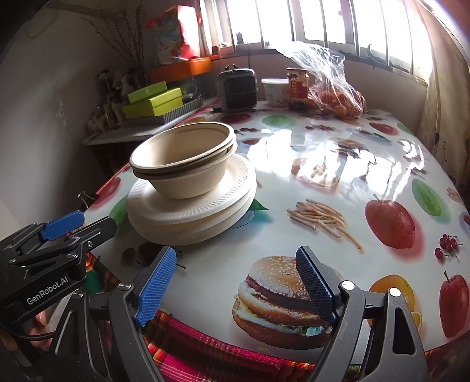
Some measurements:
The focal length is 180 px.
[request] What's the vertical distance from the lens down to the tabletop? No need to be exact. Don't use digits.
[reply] fifteen centimetres
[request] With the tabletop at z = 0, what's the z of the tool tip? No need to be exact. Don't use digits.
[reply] four centimetres
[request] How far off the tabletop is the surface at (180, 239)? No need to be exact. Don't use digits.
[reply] two centimetres
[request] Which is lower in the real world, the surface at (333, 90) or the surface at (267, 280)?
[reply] the surface at (267, 280)
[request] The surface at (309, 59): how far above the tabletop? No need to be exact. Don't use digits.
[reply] seventeen centimetres
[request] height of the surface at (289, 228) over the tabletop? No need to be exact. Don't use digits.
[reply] zero centimetres
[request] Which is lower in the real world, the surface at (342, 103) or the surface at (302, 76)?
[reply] the surface at (342, 103)
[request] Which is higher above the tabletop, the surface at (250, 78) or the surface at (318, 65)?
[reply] the surface at (318, 65)
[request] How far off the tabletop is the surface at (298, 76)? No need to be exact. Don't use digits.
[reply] eleven centimetres
